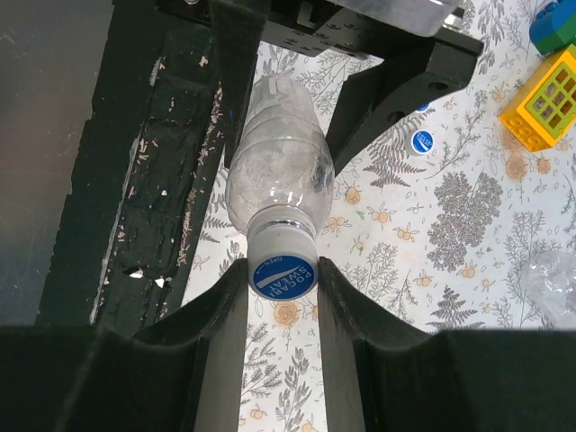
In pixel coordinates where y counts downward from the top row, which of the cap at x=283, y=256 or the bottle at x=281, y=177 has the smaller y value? the bottle
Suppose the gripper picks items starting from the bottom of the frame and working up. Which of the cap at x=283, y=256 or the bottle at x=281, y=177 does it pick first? the cap
